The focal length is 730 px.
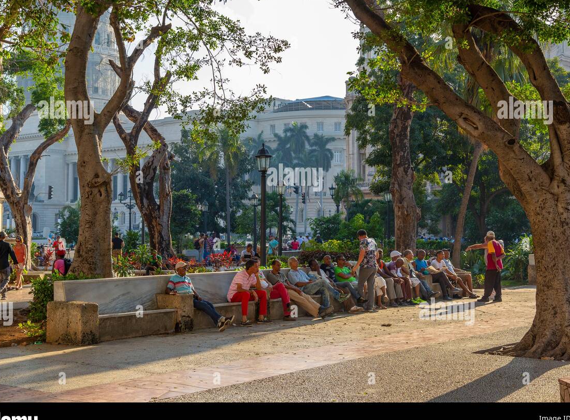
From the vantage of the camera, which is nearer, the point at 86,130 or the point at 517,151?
the point at 517,151

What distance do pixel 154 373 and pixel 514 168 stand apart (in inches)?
210

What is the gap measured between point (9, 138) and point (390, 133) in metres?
12.7

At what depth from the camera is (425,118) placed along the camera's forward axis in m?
32.8

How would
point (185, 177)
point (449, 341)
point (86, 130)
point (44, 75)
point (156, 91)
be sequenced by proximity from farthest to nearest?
point (185, 177), point (44, 75), point (156, 91), point (86, 130), point (449, 341)

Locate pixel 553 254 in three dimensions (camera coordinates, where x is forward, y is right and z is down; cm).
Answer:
(949, 349, 57)

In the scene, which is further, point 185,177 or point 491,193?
point 185,177

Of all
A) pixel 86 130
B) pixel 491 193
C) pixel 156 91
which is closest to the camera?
pixel 86 130

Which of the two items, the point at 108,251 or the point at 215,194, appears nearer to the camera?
the point at 108,251

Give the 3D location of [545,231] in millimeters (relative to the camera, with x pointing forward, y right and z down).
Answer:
(9545, 3400, 280)

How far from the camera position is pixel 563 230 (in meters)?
9.46

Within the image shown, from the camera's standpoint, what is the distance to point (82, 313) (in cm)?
1055

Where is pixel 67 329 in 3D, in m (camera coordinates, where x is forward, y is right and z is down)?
(10.68, -3.15, 1.73)

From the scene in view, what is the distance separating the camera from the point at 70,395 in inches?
275

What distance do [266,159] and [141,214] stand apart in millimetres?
4315

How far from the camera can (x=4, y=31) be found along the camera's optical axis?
14.6 metres

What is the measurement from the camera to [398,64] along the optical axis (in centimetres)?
1311

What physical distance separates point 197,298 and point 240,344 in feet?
6.60

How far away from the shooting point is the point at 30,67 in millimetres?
26710

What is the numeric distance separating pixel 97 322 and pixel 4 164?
14.5 meters

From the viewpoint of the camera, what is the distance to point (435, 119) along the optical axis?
109 feet

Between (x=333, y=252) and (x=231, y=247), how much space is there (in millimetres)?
19969

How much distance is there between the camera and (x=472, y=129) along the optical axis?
9.94 meters
